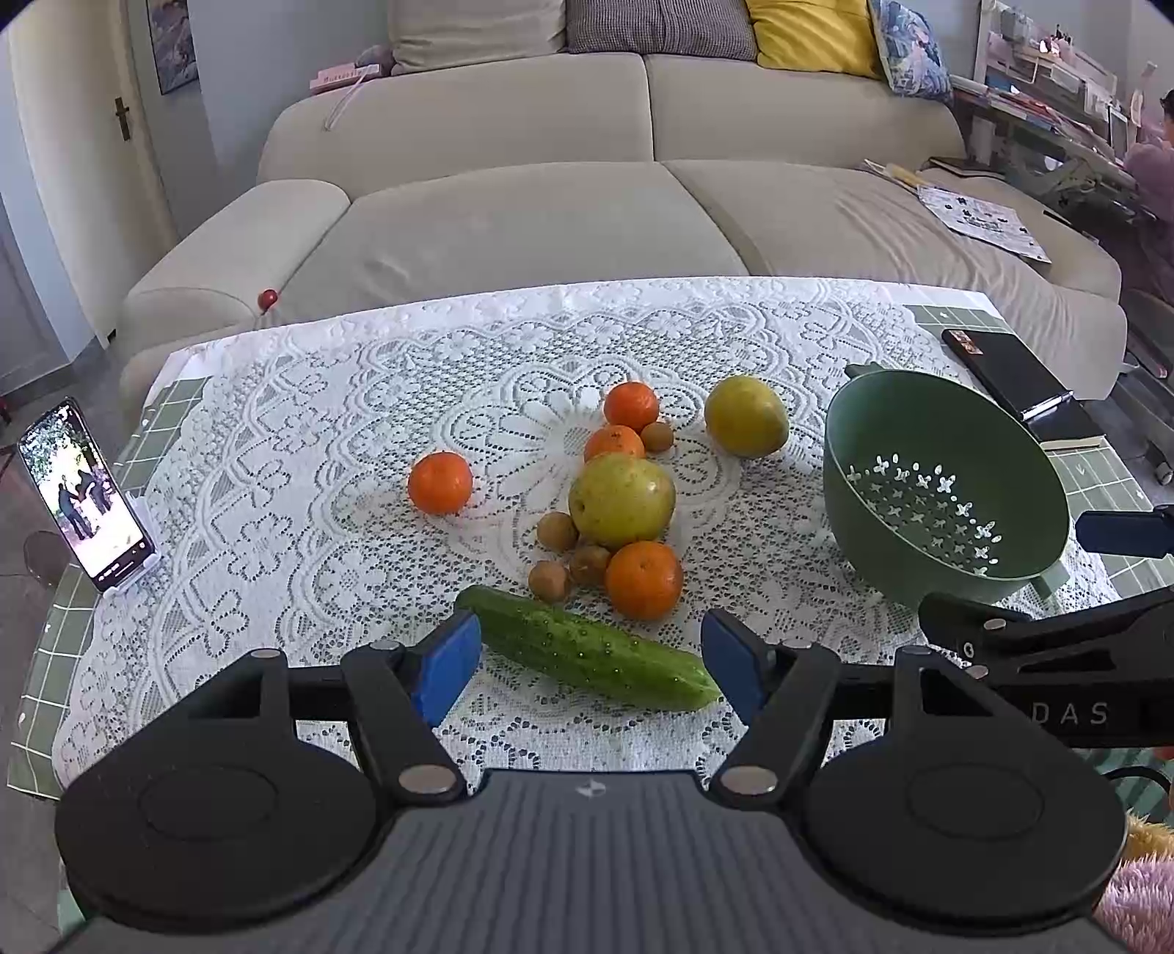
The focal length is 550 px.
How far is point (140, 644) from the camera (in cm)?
31.1
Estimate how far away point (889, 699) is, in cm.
8.5
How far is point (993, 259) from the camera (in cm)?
76.6
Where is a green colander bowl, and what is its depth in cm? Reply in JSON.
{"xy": [943, 494], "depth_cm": 38.7}
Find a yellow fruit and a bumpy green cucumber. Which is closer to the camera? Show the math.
Yellow fruit: at (743, 412), depth ≈ 39.1 cm
Bumpy green cucumber: at (585, 654), depth ≈ 28.1 cm
Compare the depths: 28.1 < 39.1
Closer: bumpy green cucumber
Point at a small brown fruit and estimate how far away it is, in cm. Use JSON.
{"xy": [556, 528], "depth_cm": 36.1}
